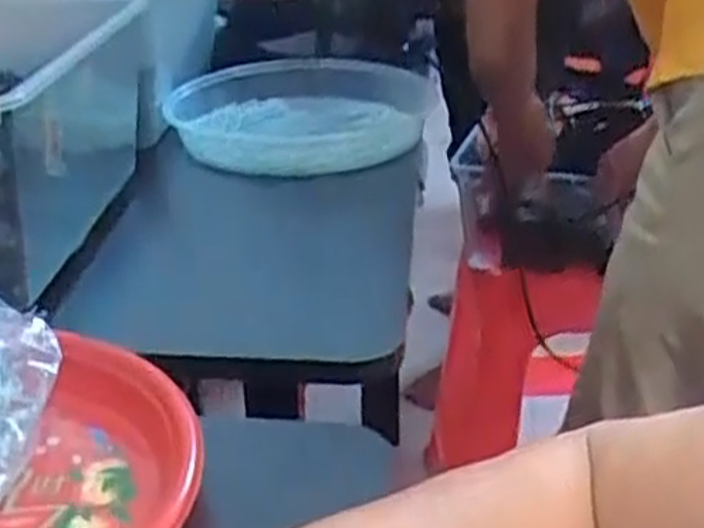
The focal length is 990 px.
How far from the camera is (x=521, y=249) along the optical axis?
133.5 cm

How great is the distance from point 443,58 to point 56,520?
1.168 metres

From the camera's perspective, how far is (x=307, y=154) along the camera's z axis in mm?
805

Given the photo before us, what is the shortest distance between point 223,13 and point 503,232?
18.57 inches

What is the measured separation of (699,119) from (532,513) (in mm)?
422

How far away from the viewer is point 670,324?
71.2cm

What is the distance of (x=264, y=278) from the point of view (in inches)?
32.03

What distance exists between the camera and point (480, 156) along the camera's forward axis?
1357mm

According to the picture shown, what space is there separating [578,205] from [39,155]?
85.2cm

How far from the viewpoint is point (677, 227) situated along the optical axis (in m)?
0.689

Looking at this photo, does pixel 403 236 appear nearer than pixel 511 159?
Yes

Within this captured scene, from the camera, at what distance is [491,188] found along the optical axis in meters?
1.247

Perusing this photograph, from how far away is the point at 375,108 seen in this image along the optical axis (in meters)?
0.896

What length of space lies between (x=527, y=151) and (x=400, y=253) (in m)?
0.390

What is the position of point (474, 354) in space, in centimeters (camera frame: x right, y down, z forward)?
(17.9, 13.2, 145.7)

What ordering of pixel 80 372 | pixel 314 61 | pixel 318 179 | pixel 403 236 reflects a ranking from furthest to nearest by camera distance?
1. pixel 314 61
2. pixel 403 236
3. pixel 318 179
4. pixel 80 372

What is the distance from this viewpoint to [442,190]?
190.9 centimetres

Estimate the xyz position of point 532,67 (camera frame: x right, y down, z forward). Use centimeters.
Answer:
(19.3, -21.0, 107.2)

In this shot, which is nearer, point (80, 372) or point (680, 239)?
point (80, 372)

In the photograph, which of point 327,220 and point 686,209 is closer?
point 686,209

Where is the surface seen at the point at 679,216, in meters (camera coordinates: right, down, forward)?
(0.222, -0.032, 0.685)

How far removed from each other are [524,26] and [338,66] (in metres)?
0.194

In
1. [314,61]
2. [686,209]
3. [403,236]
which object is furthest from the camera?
[314,61]
